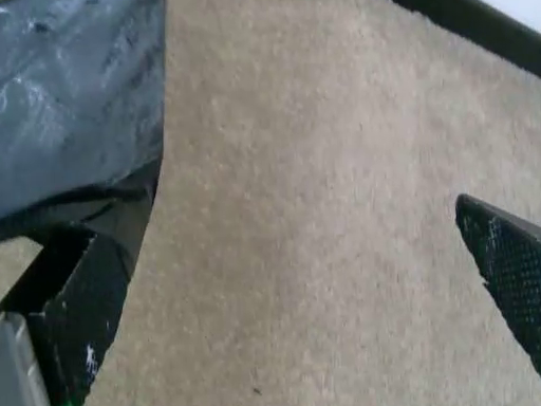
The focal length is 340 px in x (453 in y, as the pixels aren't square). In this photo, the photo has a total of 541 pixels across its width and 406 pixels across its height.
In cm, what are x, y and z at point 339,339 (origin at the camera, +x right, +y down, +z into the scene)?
(7.2, 10.9, 36.6)

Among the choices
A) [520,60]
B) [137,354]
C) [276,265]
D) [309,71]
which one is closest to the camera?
[137,354]

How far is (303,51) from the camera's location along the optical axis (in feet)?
1.48

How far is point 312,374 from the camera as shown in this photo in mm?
347

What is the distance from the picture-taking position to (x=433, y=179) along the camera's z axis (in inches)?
18.19

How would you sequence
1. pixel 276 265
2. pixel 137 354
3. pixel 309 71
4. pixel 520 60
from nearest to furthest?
pixel 137 354, pixel 276 265, pixel 309 71, pixel 520 60

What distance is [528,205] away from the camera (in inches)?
19.97

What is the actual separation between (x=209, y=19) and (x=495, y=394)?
47.7cm

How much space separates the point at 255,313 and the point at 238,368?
0.04 meters

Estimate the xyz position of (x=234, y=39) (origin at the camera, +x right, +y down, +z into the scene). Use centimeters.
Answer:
(-4.6, -15.2, 42.1)

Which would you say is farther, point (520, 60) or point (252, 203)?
point (520, 60)

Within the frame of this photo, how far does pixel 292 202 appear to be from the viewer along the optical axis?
1.288ft

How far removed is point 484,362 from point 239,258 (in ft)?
1.01

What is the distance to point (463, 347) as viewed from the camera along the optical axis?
1.335 ft

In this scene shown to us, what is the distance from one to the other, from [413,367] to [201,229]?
0.843 feet

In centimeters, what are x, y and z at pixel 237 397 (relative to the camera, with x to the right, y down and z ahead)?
(-3.2, 13.6, 32.2)

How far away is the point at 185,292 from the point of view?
13.05 inches

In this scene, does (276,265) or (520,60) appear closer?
(276,265)

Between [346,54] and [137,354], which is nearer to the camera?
[137,354]

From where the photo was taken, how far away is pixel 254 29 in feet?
1.42

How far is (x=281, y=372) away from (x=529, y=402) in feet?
1.03

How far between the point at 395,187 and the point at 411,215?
0.105 feet

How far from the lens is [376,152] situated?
44.4 centimetres
